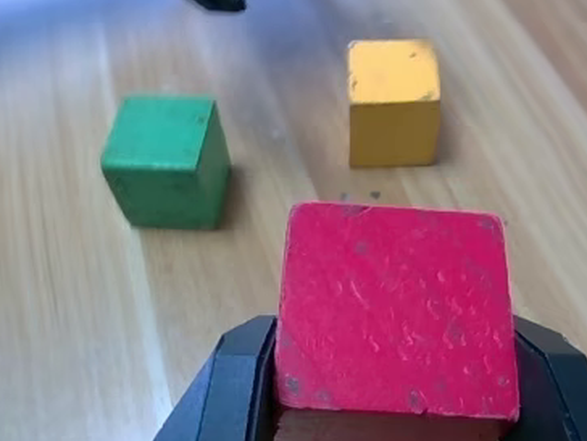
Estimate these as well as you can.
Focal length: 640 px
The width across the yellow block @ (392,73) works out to 3.5 centimeters.
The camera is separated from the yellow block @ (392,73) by 26.2 centimeters.
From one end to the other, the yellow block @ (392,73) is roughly 5.2 centimeters.
